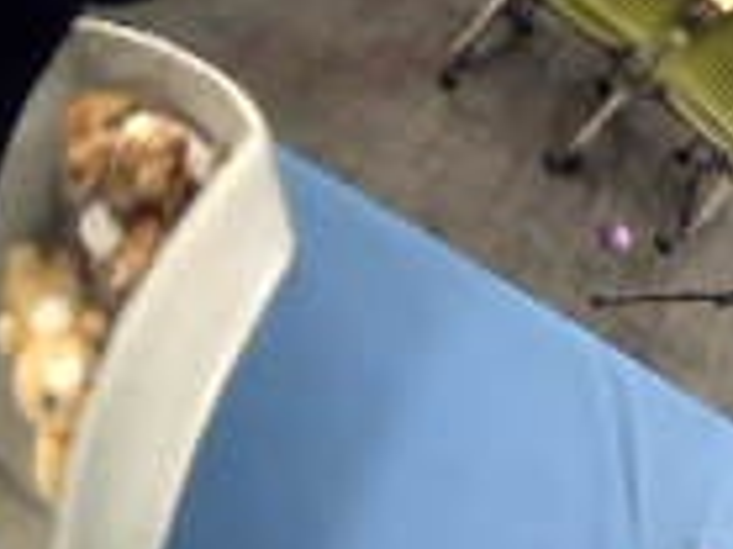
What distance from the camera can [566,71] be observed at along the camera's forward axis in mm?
1540

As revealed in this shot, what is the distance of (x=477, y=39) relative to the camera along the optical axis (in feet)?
4.492

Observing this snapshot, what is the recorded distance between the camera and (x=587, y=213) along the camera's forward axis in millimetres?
1259

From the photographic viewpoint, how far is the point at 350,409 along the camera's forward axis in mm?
336

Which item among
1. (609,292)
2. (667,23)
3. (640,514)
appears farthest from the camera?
(609,292)

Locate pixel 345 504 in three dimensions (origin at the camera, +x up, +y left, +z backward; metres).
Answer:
(-0.183, 0.029, -0.306)

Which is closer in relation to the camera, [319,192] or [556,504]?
[556,504]

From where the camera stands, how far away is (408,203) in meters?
1.232

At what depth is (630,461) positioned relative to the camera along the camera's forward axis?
0.313m

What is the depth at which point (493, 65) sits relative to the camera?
1.500 m

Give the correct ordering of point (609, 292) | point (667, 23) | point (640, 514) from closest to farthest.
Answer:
point (640, 514) < point (667, 23) < point (609, 292)

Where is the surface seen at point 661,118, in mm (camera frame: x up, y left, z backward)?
(817, -1252, -1484)

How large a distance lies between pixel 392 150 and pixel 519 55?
0.784 metres

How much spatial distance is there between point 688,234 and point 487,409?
142.7cm

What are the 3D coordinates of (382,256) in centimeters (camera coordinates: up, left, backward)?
(1.7, -1.4, -38.8)

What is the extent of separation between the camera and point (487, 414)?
0.333m

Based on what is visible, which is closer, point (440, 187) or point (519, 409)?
point (519, 409)

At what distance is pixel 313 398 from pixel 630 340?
1.169 m

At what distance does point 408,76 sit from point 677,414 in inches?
55.99

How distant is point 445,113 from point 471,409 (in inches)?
49.35

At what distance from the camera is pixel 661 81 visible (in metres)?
0.947

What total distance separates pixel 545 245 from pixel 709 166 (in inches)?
38.83

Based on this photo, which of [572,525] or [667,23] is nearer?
[572,525]
